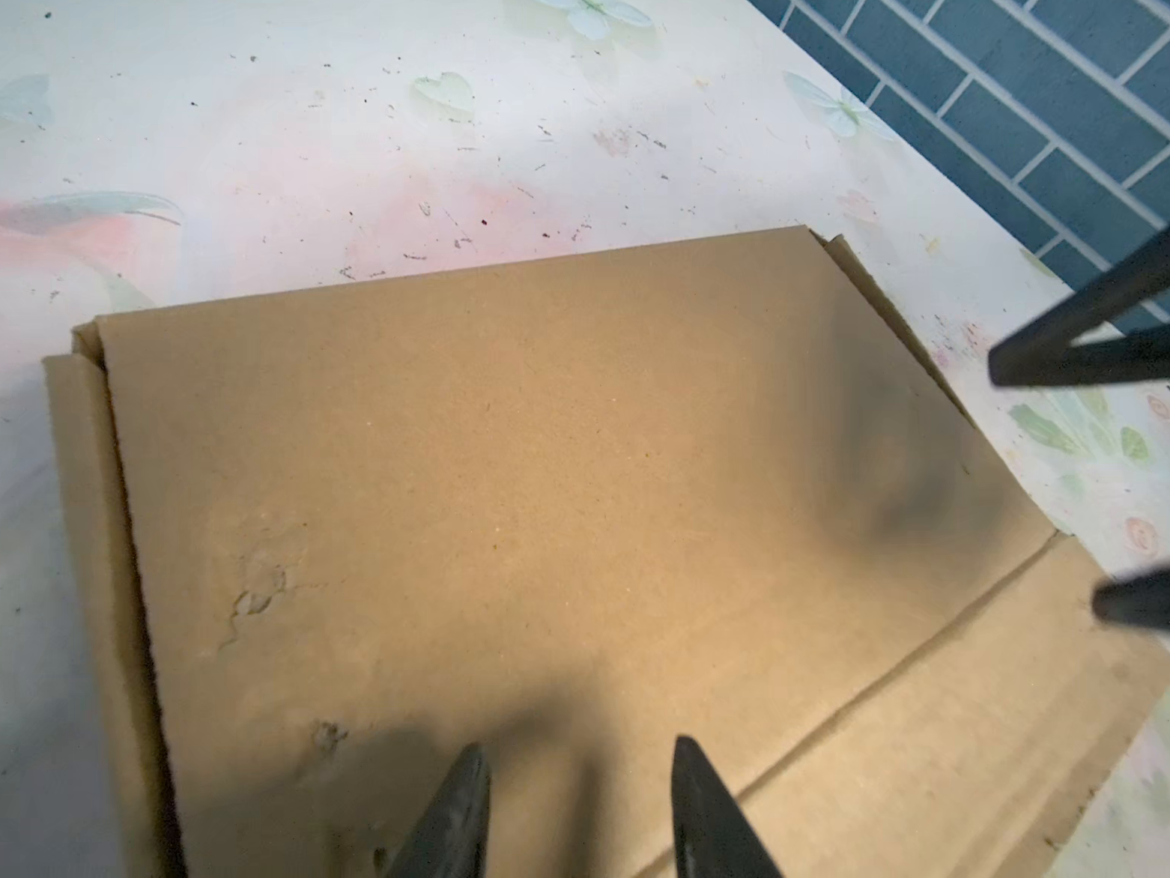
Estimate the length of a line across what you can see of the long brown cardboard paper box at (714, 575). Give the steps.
Real span ≈ 28.6 cm
Opposite edges: (95, 655), (1055, 532)
Span in pixels = √((1055 - 95)² + (655 - 532)²) = 968 px
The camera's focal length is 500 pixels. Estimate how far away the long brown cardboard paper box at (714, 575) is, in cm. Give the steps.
Distance from the camera = focal length × real span / span in pixels = 500 × 28.6 / 968 = 14.8 cm
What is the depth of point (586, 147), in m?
0.31
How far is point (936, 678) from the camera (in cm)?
14.6
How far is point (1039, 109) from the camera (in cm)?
44.7
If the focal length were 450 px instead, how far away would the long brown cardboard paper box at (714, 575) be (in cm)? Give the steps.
Distance from the camera = focal length × real span / span in pixels = 450 × 28.6 / 968 = 13.3 cm
